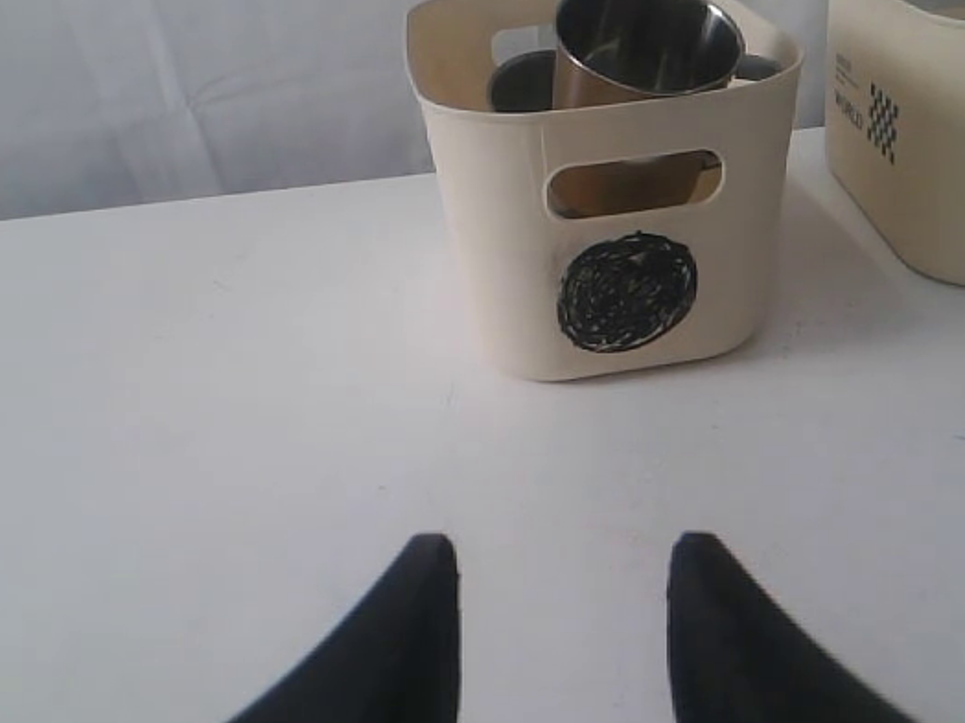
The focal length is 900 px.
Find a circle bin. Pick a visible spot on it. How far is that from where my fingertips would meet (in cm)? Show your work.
Where the fingertips would meet: at (561, 597), depth: about 12.0 cm
Circle bin: at (499, 232), depth: about 44.4 cm
Ahead = object depth - fingertip depth = 44.4 - 12.0 = 32.4 cm
Right of the fingertips: about -2.6 cm
Down from the fingertips: about -9.3 cm
Straight-line distance = sqrt(ahead^2 + right^2 + down^2) = sqrt(32.4^2 + (-2.6)^2 + (-9.3)^2) = 33.8 cm
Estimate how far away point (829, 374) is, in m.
0.49
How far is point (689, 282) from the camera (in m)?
0.47
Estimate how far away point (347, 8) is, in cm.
74.2
